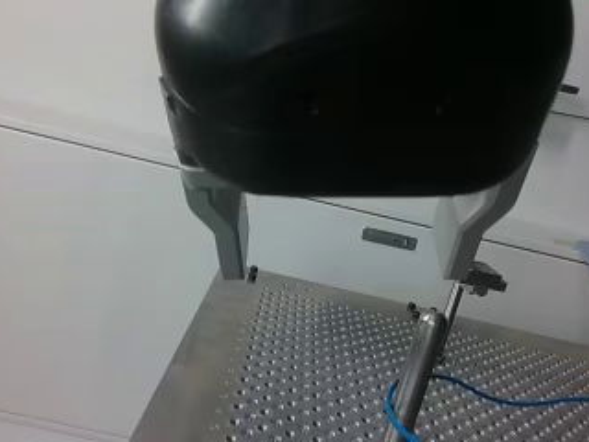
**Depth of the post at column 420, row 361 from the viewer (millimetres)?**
I'd estimate 233 mm.

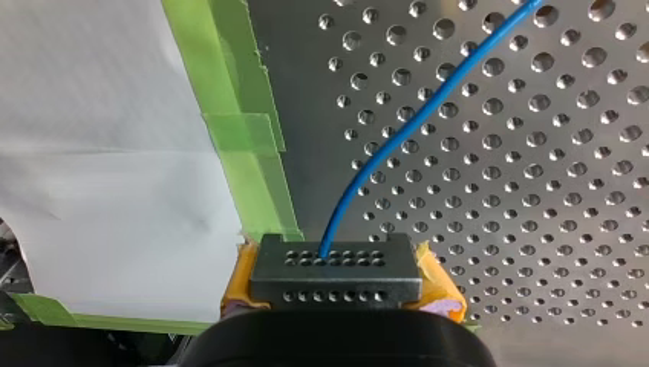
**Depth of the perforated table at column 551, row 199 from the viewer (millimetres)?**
I'd estimate 250 mm.

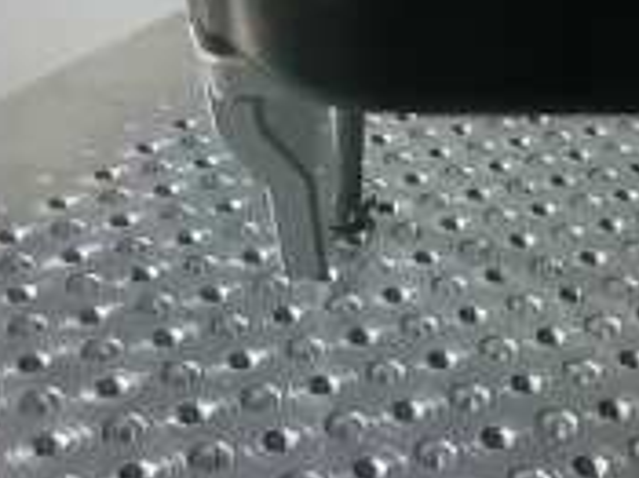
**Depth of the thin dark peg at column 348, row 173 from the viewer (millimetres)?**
I'd estimate 298 mm.

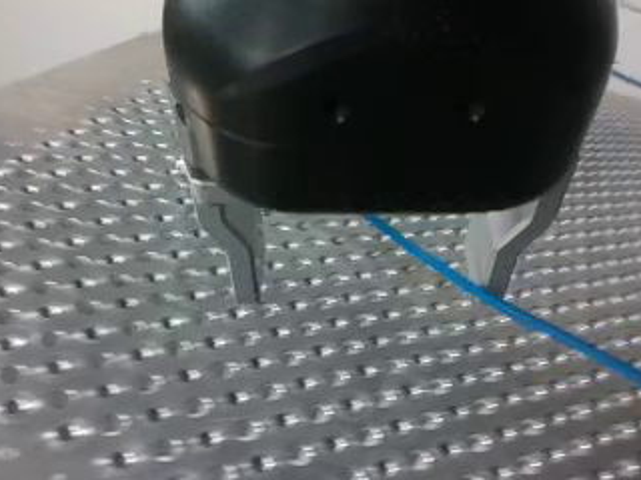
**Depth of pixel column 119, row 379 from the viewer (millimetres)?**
I'd estimate 215 mm.

